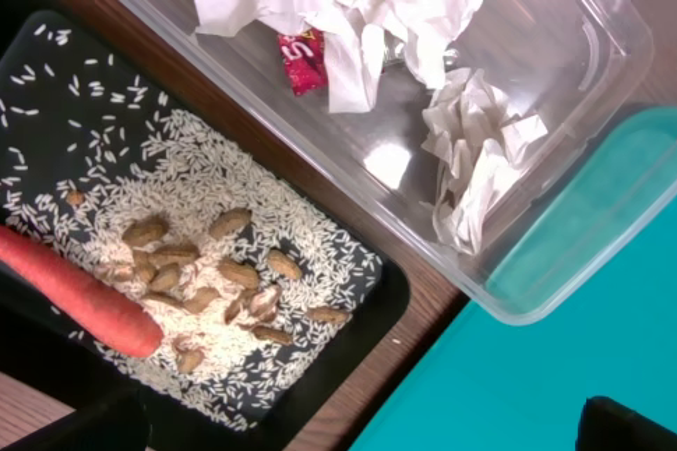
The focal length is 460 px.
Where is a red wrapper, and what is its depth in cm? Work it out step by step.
Pixel: (302, 48)
Edge pixels: (300, 36), (310, 89)
Span in pixels = √((310 − 300)² + (89 − 36)²) = 54 px
Real span ≈ 2.6 cm
Distance from the camera = focal length × real span / span in pixels = 460 × 2.6 / 54 = 22.1 cm
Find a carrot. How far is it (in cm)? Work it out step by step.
Pixel: (103, 312)
Edge pixels: (46, 296), (69, 261)
Span in pixels = √((69 − 46)² + (296 − 261)²) = 42 px
Real span ≈ 2.3 cm
Distance from the camera = focal length × real span / span in pixels = 460 × 2.3 / 42 = 25.2 cm
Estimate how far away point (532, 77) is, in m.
0.278
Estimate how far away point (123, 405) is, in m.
0.087
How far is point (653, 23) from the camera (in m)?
0.266
